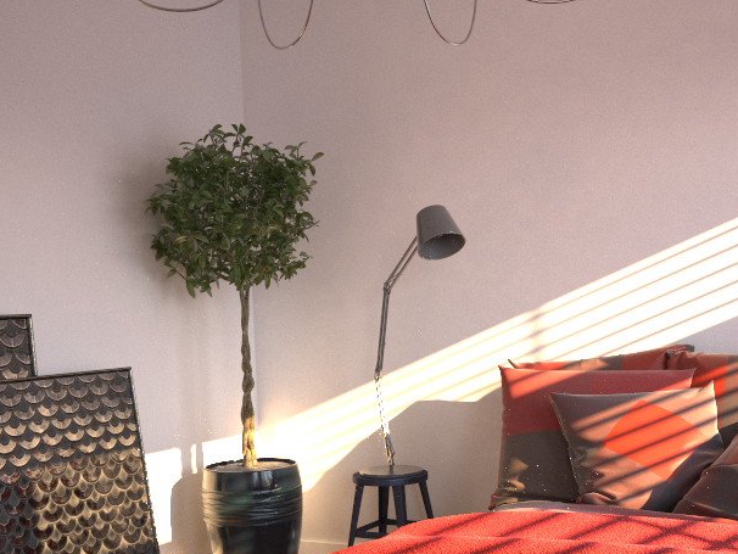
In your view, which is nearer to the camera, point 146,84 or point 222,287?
point 146,84

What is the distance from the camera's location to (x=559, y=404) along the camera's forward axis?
3.82 metres

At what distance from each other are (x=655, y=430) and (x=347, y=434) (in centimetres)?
188

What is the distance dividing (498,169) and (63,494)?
225 cm

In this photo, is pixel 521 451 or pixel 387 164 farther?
pixel 387 164

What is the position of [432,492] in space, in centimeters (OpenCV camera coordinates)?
(29, 100, 491)

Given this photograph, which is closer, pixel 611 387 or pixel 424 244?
pixel 611 387

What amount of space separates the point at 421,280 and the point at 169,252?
113 cm

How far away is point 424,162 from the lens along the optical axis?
4.94 m

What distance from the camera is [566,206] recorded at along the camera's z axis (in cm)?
460

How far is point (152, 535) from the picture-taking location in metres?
4.35

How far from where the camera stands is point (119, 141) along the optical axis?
15.4 ft

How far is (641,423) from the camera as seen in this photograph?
144 inches

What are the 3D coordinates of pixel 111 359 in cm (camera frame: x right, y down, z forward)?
(-107, 35, 456)

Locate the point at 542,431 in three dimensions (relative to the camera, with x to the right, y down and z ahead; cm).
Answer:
(64, 57, 390)

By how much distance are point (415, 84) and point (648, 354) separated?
1.66 meters

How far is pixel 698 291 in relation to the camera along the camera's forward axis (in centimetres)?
431

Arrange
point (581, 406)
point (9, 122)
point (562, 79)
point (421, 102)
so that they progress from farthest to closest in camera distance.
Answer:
point (421, 102) > point (562, 79) > point (9, 122) > point (581, 406)

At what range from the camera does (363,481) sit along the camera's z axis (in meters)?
4.60

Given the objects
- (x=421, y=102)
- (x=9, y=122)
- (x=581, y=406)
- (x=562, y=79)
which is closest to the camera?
(x=581, y=406)

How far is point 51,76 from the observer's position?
4.38 meters

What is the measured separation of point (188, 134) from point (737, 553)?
3326 millimetres

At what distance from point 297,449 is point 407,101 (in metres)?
1.75
